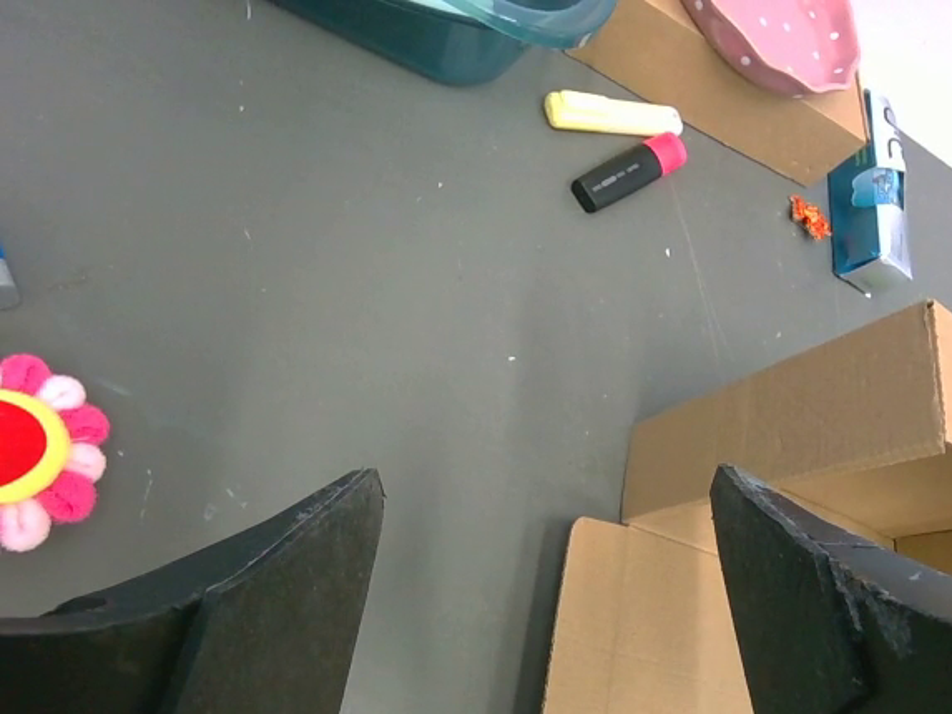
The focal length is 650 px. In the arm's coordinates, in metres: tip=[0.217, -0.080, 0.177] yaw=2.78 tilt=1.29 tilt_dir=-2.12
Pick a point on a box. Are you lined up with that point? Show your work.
Box: pixel (648, 48)
Going straight down, the gripper lands at: (346, 559)
Error right in the image ≈ 0.159 m
Error up in the image ≈ 0.350 m
Image right, in the arm's axes = (cos(yaw), sin(yaw)) = (cos(2.78), sin(2.78)) = (-0.935, 0.354)
Image up, in the arm's axes = (-sin(yaw), cos(yaw)) = (-0.354, -0.935)
Move = error right × image right + error up × image up = 0.159 × (-0.935, 0.354) + 0.350 × (-0.354, -0.935) = (-0.273, -0.271) m
New position = tip + move = (0.217, -0.080) + (-0.273, -0.271) = (-0.056, -0.351) m
Length of the move = √((-0.273)² + (-0.271)²) = 0.385 m
Lined up (within 0.02 m)? 0.385 ≥ 0.02, so no
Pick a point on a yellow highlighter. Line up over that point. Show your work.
Yellow highlighter: pixel (570, 108)
Going straight down, the gripper lands at: (346, 559)
Error right in the image ≈ 0.107 m
Error up in the image ≈ 0.288 m
Image right, in the arm's axes = (cos(yaw), sin(yaw)) = (cos(2.78), sin(2.78)) = (-0.935, 0.354)
Image up, in the arm's axes = (-sin(yaw), cos(yaw)) = (-0.354, -0.935)
Move = error right × image right + error up × image up = 0.107 × (-0.935, 0.354) + 0.288 × (-0.354, -0.935) = (-0.202, -0.231) m
New position = tip + move = (0.217, -0.080) + (-0.202, -0.231) = (0.015, -0.311) m
Length of the move = √((-0.202)² + (-0.231)²) = 0.307 m
Lined up to begin with (within 0.02 m)? 0.307 ≥ 0.02, so no
